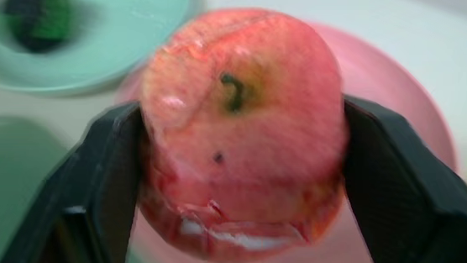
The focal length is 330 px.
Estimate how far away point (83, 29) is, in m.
0.303
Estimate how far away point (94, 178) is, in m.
0.062
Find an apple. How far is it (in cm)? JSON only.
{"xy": [243, 144], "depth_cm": 7.5}
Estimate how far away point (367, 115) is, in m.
0.075
